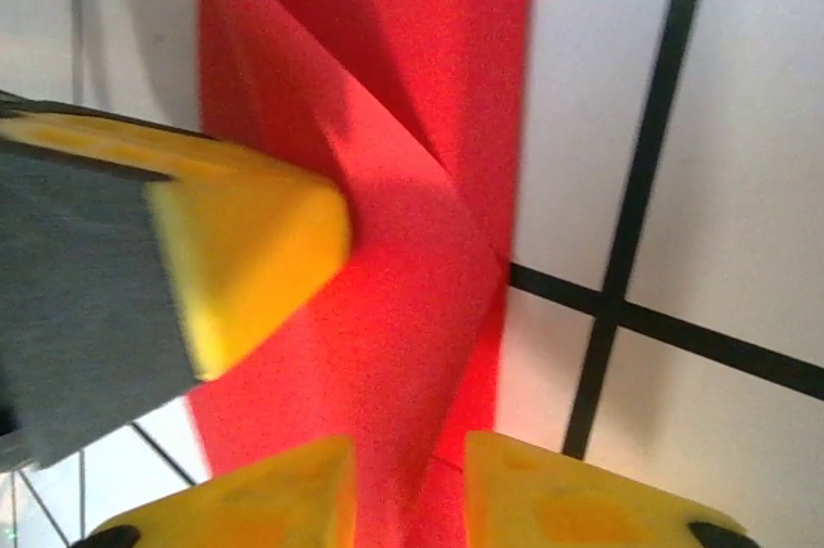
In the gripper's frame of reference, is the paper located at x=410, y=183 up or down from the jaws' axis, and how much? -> Go 3.5 cm up.
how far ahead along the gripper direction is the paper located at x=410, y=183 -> That'd be 3.3 cm.
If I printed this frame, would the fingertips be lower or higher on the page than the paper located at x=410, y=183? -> The fingertips are lower in the frame.
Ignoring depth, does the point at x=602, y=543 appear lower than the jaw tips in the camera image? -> Yes.
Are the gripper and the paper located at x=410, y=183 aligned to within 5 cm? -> Yes
